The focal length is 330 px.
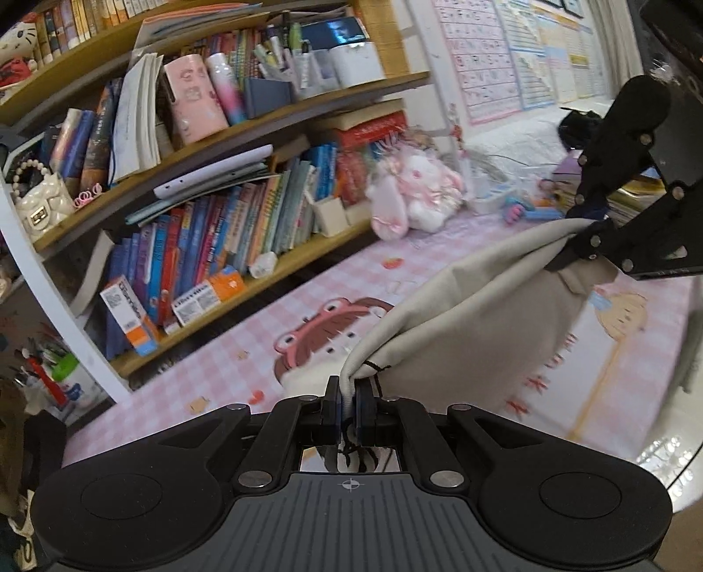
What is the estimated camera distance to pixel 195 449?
6.5 centimetres

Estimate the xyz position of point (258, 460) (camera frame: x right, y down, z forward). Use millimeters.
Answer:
(-21, 35, 65)

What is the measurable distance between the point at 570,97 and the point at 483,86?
1196 millimetres

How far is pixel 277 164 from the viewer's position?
673 mm

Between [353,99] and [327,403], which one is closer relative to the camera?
[327,403]

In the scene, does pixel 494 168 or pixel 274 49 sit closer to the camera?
pixel 274 49

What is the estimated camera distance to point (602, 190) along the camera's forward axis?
6.22 inches

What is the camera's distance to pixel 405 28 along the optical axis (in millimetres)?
586

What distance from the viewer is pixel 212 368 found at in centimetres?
49.3

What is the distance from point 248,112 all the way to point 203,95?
0.298 feet

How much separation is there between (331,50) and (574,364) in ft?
2.197

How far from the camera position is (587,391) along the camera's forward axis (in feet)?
0.840

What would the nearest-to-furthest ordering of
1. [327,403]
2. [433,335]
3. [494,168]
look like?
[327,403] → [433,335] → [494,168]

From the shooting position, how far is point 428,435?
0.077m

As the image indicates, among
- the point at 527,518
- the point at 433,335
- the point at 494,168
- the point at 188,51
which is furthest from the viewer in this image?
the point at 494,168

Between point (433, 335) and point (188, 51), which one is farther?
point (188, 51)

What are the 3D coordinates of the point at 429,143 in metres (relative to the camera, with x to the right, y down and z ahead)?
(0.195, -0.408, 0.745)

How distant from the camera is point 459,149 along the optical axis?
740mm

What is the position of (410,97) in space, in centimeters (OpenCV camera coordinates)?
(15.2, -54.1, 72.8)

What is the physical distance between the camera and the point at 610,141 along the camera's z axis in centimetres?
13.6

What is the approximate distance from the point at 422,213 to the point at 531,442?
60.0 centimetres

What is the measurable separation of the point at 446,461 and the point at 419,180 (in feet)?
2.069

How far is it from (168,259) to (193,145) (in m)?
0.225
